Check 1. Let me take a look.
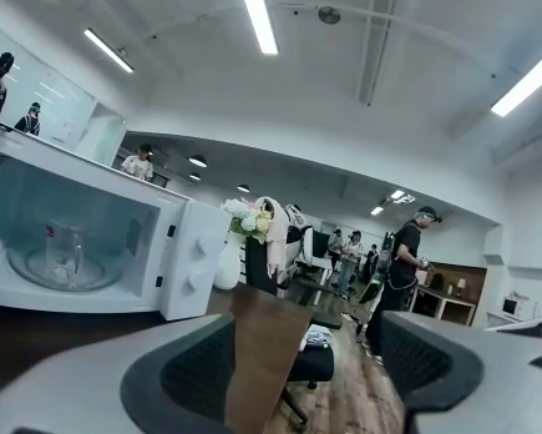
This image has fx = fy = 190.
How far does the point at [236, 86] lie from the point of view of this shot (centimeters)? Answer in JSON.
{"estimate_cm": 339}
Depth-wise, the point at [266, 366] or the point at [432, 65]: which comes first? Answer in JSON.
{"estimate": "point at [266, 366]"}
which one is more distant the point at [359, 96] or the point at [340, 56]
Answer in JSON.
{"estimate": "point at [359, 96]"}
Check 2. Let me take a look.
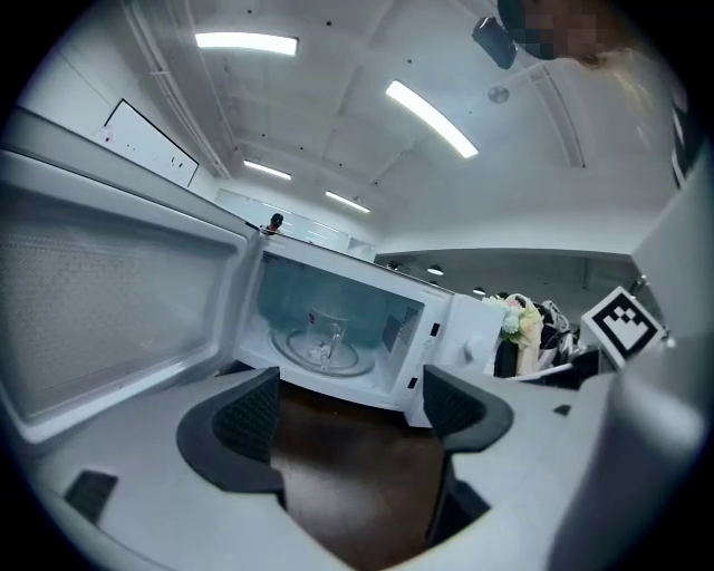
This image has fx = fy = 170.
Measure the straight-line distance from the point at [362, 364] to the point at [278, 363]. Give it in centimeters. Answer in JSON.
{"estimate_cm": 18}
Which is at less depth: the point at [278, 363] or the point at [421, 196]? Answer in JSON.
{"estimate": "point at [278, 363]"}
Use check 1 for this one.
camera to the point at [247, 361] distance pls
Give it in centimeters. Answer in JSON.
{"estimate_cm": 31}
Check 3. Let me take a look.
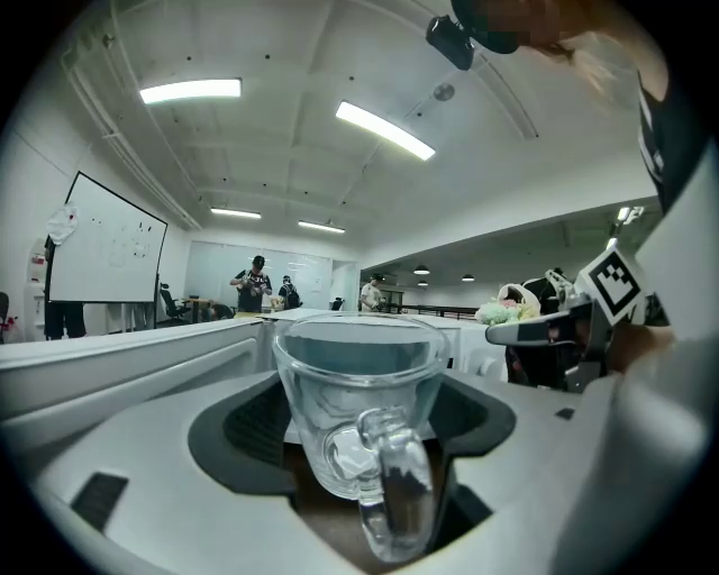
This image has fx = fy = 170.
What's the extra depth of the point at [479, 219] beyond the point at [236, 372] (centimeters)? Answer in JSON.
{"estimate_cm": 215}
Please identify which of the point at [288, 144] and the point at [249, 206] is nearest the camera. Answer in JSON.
{"estimate": "point at [288, 144]"}
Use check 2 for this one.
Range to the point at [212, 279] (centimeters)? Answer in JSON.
{"estimate_cm": 18}
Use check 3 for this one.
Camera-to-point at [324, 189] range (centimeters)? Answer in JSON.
{"estimate_cm": 408}
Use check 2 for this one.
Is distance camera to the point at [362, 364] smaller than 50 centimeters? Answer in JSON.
{"estimate": true}
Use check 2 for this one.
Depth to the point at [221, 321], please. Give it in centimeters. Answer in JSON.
{"estimate_cm": 21}
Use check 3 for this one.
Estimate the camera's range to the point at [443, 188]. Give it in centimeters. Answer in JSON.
{"estimate_cm": 291}
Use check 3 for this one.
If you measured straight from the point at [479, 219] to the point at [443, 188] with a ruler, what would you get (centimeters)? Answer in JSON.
{"estimate_cm": 109}
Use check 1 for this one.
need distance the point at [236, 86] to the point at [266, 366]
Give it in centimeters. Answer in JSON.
{"estimate_cm": 427}
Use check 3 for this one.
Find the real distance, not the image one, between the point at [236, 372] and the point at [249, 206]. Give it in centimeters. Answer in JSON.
{"estimate_cm": 574}
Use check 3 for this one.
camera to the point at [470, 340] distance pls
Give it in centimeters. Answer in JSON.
{"estimate_cm": 25}
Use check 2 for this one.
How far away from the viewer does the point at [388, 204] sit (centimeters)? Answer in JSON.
{"estimate_cm": 512}
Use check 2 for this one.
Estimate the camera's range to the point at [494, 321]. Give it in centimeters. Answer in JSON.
{"estimate_cm": 23}
